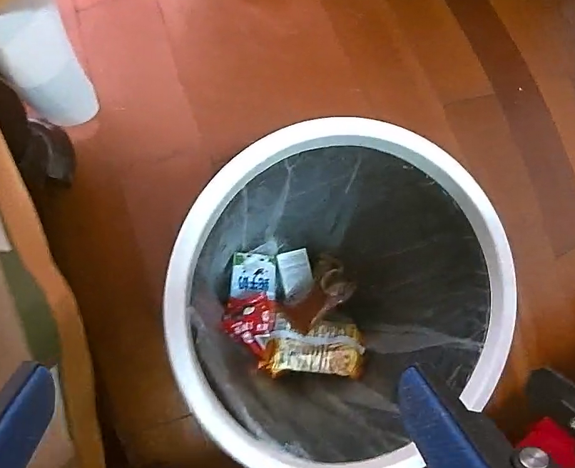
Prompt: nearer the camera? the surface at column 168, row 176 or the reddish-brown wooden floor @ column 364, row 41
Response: The surface at column 168, row 176

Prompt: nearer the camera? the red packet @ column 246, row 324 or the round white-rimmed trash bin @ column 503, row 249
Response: The round white-rimmed trash bin

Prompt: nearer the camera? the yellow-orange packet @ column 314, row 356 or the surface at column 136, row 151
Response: The yellow-orange packet @ column 314, row 356

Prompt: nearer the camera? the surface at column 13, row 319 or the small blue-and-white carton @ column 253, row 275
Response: The surface at column 13, row 319

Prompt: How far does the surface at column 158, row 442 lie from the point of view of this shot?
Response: 47.5 centimetres

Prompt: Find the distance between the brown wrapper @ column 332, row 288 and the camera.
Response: 45.6 centimetres

